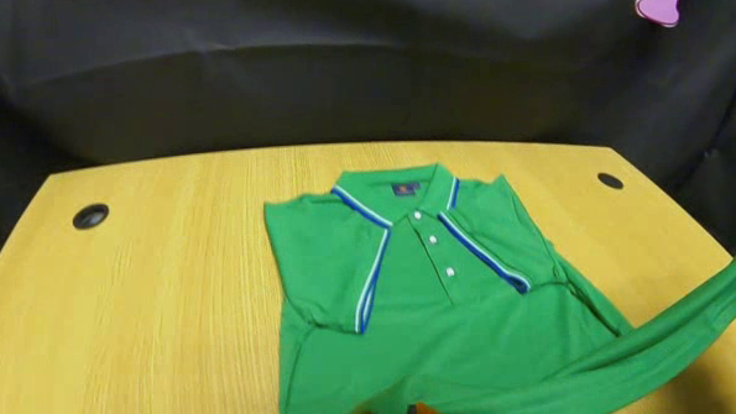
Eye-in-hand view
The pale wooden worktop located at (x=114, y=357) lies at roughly 27.4 centimetres from the camera.
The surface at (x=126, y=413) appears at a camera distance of 23.1 centimetres.
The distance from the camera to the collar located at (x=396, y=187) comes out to 52.1 centimetres.
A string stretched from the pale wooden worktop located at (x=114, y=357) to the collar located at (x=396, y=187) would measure 40.2 centimetres.
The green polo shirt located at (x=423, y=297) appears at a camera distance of 35.9 centimetres.
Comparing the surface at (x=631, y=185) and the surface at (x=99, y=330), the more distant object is the surface at (x=631, y=185).
